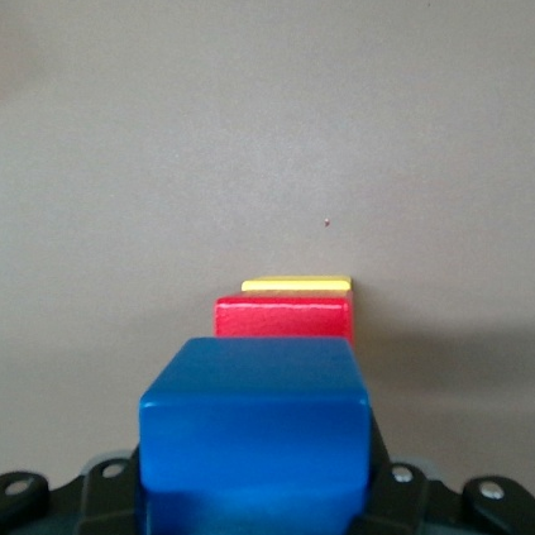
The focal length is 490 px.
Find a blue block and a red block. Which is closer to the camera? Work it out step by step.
Blue block: pixel (254, 414), depth ~ 11.2 cm
Red block: pixel (283, 320), depth ~ 17.2 cm
Depths: 11.2 < 17.2
Closer to the camera: blue block
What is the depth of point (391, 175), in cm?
26.6
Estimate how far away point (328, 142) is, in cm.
27.0
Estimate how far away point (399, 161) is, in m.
0.27
